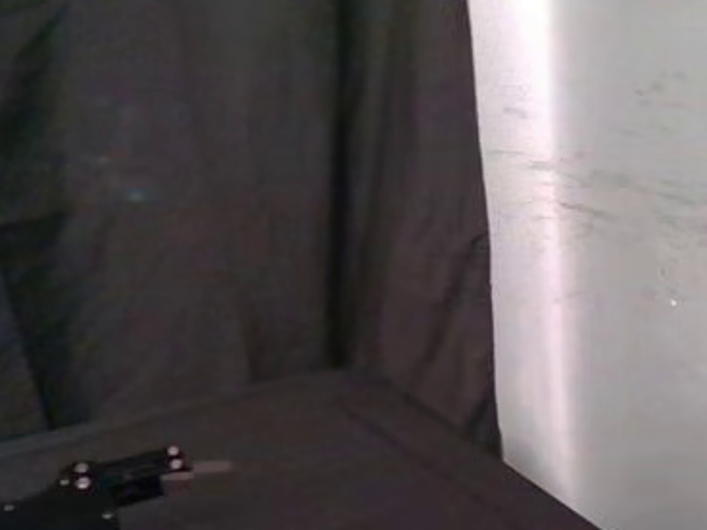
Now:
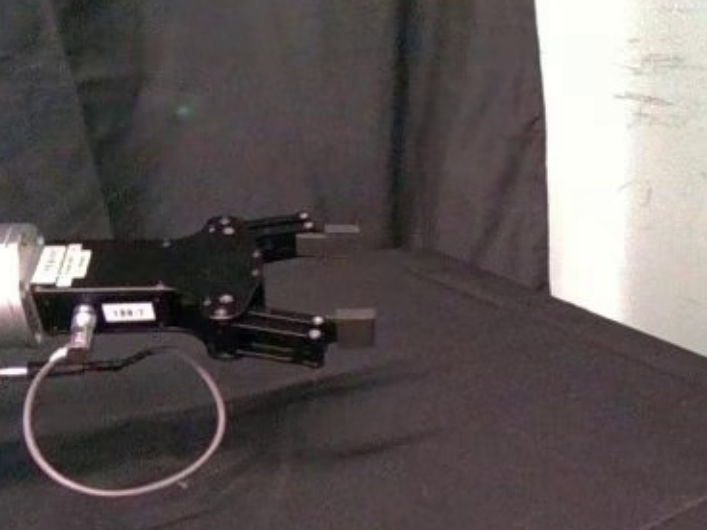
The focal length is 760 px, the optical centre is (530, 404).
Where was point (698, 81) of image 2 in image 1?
[644, 204]
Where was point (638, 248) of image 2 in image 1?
[590, 357]
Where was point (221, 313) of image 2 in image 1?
out of view
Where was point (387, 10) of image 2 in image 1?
[322, 137]
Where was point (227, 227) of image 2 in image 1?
[83, 477]
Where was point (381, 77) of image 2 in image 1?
[317, 203]
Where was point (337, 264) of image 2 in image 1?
[270, 391]
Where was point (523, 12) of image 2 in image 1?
[466, 132]
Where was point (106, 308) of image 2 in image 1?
out of view
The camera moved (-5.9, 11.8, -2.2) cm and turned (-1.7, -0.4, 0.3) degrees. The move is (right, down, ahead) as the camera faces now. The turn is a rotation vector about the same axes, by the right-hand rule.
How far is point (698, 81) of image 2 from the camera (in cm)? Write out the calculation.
Same point in image 1: (644, 204)
Lens distortion: small
With the camera's turn undone = (644, 204) rotated by (1.7, 0.4, -0.3) degrees = (649, 179)
Shift in y = 179 − 81 = 98 px
Pixels from centre = 179 − 404 = -225 px
Depth = (focal length × move down − pixels from centre × move ahead) / shift = (760 × 11.8 − (-225) × (-2.2)) / 98 = (8968 − 495) / 98 = 8473 / 98 = 86.5 cm
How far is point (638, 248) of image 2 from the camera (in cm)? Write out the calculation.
Same point in image 1: (590, 357)
Lens distortion: small
With the camera's turn undone = (590, 357) rotated by (1.7, 0.4, -0.3) degrees = (595, 334)
Shift in y = 334 − 248 = 86 px
Pixels from centre = 334 − 404 = -70 px
Depth = (focal length × move down − pixels from centre × move ahead) / shift = (760 × 11.8 − (-70) × (-2.2)) / 86 = (8968 − 154) / 86 = 8814 / 86 = 102.5 cm
